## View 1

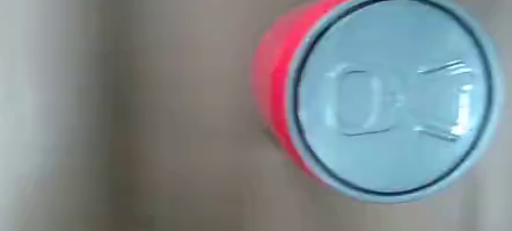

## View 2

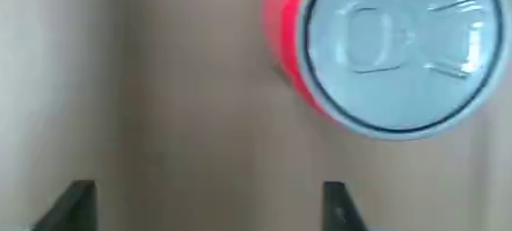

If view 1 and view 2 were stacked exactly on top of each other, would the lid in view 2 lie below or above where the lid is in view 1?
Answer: Above
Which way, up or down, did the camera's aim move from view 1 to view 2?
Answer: Down
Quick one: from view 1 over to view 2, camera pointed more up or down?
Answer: Down
